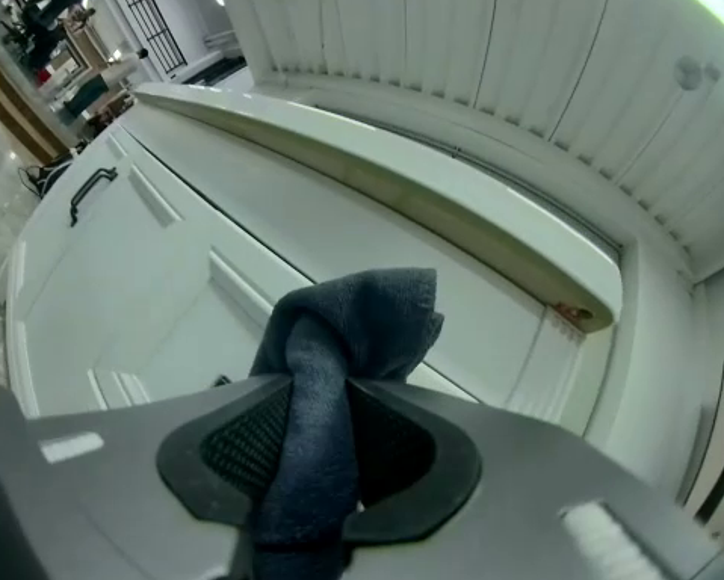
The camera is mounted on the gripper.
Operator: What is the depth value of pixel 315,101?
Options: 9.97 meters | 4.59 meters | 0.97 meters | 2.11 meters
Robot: 2.11 meters
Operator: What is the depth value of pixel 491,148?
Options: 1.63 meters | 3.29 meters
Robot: 1.63 meters
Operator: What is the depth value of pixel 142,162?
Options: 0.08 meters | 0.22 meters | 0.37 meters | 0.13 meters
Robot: 0.22 meters
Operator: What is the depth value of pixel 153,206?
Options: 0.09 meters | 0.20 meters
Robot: 0.20 meters
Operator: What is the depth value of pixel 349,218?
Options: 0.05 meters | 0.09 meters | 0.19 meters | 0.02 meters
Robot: 0.19 meters
